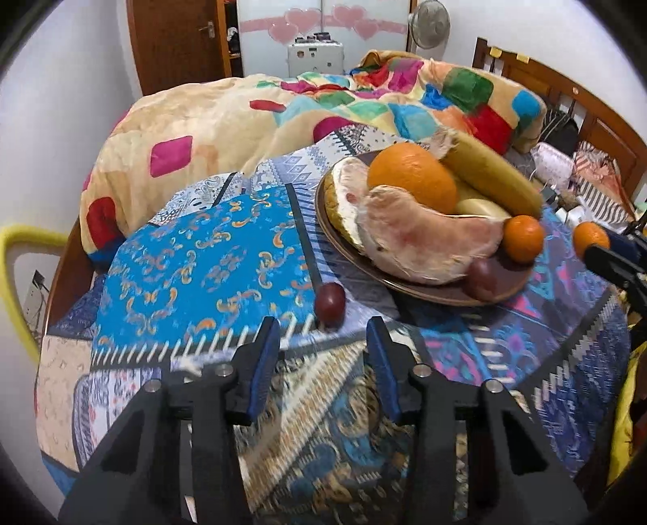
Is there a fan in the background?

Yes, there is a fan at the back of the room.

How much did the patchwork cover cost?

Can't tell from the photo.

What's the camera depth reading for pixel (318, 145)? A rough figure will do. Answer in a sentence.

I'd say 353 mm.

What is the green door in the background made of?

The door is brown, not green; it looks like wood.

